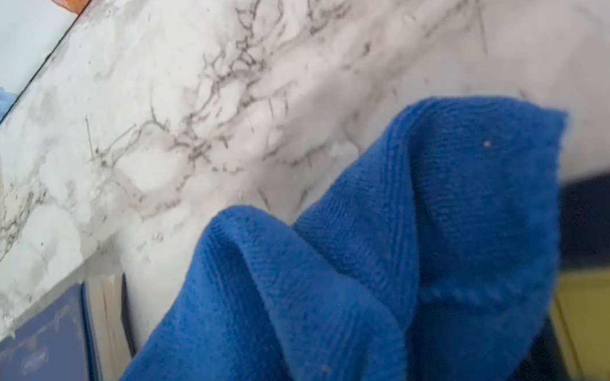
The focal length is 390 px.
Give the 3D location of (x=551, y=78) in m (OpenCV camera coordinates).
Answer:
(0.061, -0.026, 0.086)

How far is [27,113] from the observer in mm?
283

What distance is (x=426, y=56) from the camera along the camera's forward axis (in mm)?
106

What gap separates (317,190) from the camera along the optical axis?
0.431 ft

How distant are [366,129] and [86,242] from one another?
0.181 meters

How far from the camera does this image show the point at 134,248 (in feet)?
0.658

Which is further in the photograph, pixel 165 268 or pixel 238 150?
pixel 165 268

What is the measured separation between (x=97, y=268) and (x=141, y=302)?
1.67 inches

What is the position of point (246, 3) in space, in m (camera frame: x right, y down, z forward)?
(-0.023, -0.070, 0.151)

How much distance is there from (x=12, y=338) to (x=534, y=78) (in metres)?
0.292

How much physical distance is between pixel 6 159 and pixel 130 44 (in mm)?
165

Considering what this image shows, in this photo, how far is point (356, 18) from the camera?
120 millimetres

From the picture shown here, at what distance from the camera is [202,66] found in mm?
168

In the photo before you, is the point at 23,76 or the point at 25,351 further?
the point at 23,76

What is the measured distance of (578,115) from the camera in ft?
0.273

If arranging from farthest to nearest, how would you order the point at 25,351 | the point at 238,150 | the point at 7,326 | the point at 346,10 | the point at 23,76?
the point at 23,76, the point at 7,326, the point at 25,351, the point at 238,150, the point at 346,10

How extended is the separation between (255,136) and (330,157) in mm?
36

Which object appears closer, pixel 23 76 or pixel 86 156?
pixel 86 156

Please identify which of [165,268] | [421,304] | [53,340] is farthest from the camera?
[53,340]

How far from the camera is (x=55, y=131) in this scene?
0.256 metres

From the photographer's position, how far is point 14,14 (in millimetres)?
274

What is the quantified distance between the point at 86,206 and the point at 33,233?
7.0 cm

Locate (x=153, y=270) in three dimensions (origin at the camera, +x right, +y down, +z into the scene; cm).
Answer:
(-6.7, 3.2, 19.0)
